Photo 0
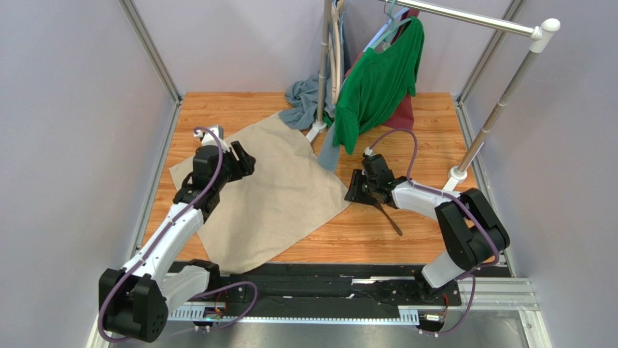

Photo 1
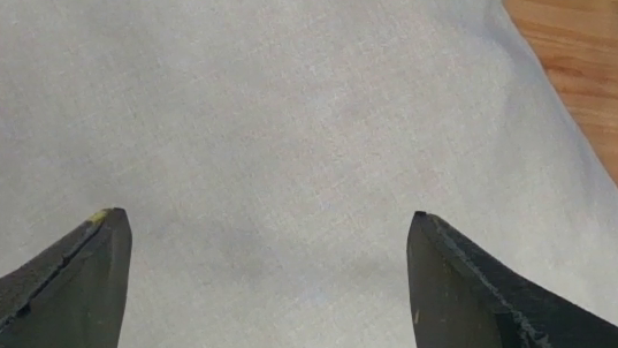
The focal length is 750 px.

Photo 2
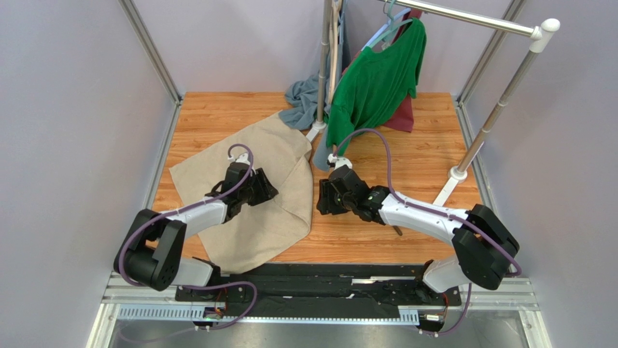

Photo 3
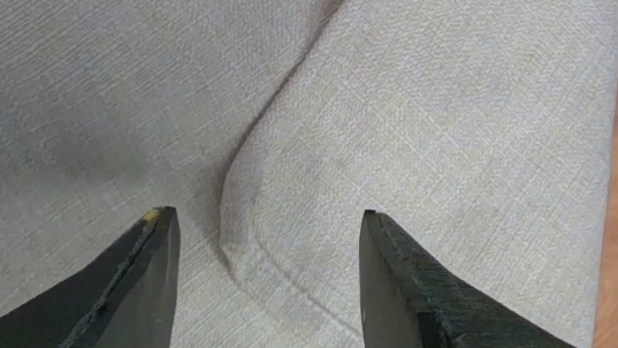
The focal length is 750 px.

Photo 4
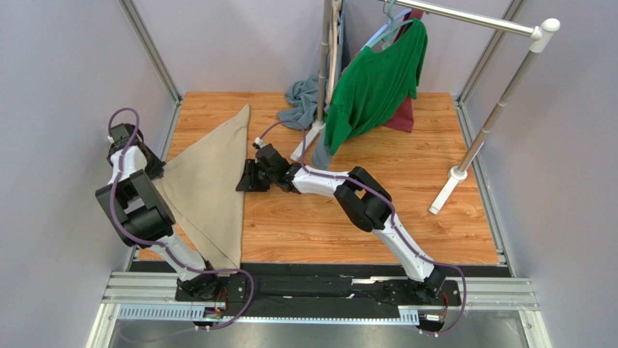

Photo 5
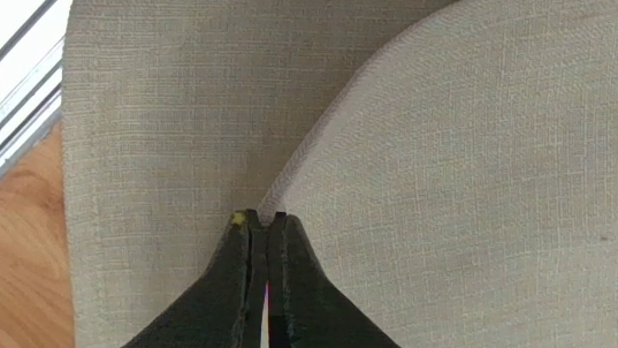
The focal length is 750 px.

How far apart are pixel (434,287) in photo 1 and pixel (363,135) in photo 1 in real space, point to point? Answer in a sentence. My estimate is 22.8 cm.
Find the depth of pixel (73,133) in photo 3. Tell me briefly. 14.8 cm or so.
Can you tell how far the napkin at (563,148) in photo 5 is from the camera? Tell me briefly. Estimated at 21.9 cm.
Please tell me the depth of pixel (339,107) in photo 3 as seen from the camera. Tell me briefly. Approximately 18.4 cm.
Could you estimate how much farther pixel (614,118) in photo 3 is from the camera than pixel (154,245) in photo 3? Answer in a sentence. That's about 12.6 cm.
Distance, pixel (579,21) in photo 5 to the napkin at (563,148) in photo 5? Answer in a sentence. They're about 3.7 cm apart.
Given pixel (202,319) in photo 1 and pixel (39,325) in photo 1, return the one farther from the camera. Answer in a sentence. Pixel (202,319) in photo 1 is the farther one.
